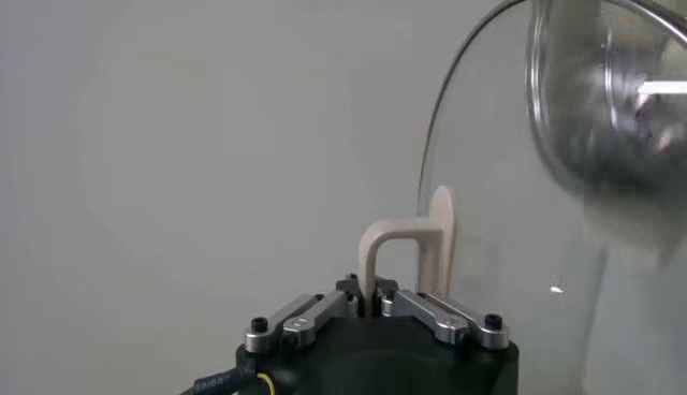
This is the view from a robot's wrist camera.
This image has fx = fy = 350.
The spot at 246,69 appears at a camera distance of 54.0 cm.
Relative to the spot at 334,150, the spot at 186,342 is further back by 11.3 cm.
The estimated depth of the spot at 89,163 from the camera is 61.1 cm.
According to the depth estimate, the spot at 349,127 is 54.1 cm from the camera.
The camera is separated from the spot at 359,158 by 55.0 cm.
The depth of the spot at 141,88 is 57.0 cm.
